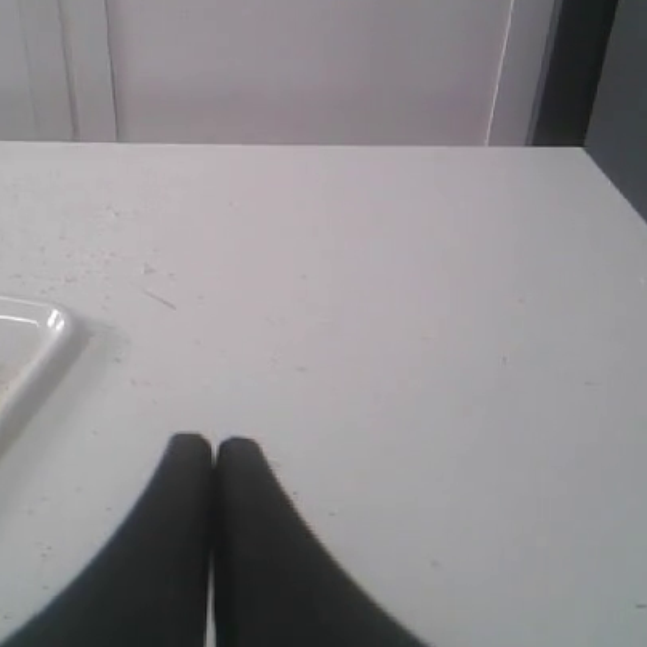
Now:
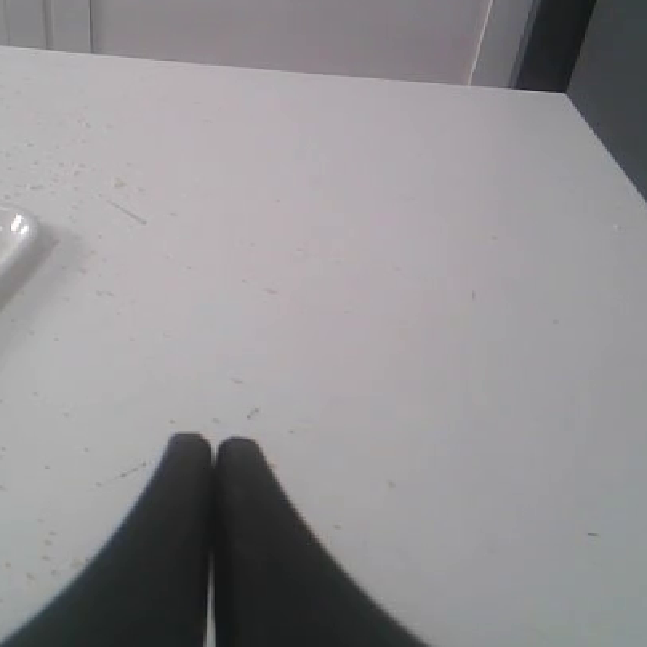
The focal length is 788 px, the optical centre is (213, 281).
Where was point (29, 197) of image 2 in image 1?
[64, 291]
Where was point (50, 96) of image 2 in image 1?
[79, 188]
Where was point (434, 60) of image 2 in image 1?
[450, 121]
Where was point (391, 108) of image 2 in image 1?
[409, 174]
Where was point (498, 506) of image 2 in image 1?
[545, 582]
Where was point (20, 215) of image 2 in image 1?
[55, 310]
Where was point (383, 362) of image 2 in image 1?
[418, 436]
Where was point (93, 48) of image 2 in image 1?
[118, 137]
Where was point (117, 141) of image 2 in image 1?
[145, 228]
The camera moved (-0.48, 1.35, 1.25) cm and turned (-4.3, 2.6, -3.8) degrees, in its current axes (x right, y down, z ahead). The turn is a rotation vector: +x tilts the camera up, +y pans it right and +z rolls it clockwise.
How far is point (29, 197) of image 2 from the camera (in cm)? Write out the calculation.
Match in image 1: (64, 291)
Lens distortion: small
Corrected for the turn = (64, 291) rotated by (4.3, -2.6, 3.8) degrees = (28, 220)
Shift in y = 220 - 197 = 23 px
Pixels from centre = 220 - 281 = -61 px
Depth = (focal length * move down - pixels from centre * move ahead) / shift = (788 * 1.35 - (-61) * 1.25) / 23 = (1063.8 - (-76.25)) / 23 = 1140.05 / 23 = 49.6 cm
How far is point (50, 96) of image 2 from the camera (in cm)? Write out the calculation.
Match in image 1: (79, 188)
Lens distortion: small
Corrected for the turn = (79, 188) rotated by (4.3, -2.6, 3.8) degrees = (49, 116)
Shift in y = 116 - 96 = 20 px
Pixels from centre = 116 - 281 = -165 px
Depth = (focal length * move down - pixels from centre * move ahead) / shift = (788 * 1.35 - (-165) * 1.25) / 20 = (1063.8 - (-206.25)) / 20 = 1270.05 / 20 = 63.5 cm
